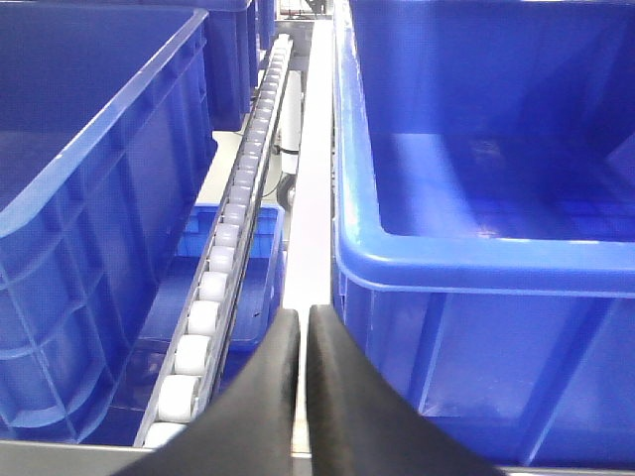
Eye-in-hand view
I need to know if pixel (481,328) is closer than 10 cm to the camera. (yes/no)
No.
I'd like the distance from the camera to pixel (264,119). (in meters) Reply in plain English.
Pixel (264,119) has a depth from the camera of 0.599 m.
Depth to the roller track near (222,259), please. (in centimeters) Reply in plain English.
The roller track near (222,259) is at a depth of 39.7 cm.
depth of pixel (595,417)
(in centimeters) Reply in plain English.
The depth of pixel (595,417) is 25.8 cm.
